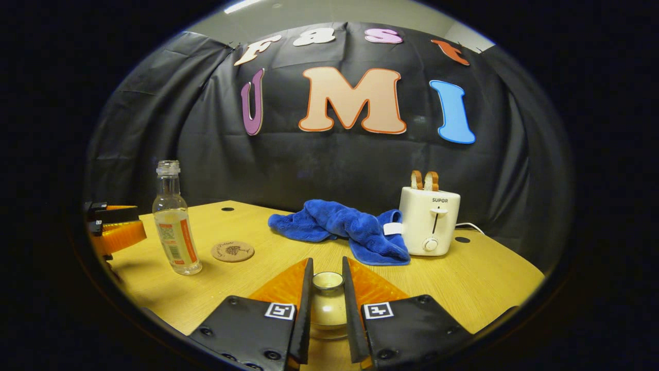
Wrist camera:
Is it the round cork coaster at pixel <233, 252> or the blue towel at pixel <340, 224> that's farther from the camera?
The blue towel
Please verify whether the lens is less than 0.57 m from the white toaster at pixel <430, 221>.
Yes
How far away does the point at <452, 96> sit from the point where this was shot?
42.7 cm
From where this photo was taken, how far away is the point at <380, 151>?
54.8 cm
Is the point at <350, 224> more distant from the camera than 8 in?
Yes
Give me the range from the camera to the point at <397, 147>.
53.0 cm
